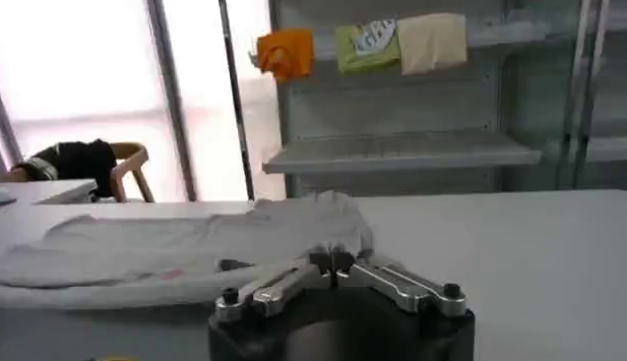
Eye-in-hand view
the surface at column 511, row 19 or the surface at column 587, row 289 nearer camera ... surface at column 587, row 289
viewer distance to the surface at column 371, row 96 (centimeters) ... 142.4
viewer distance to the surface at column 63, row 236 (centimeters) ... 53.1
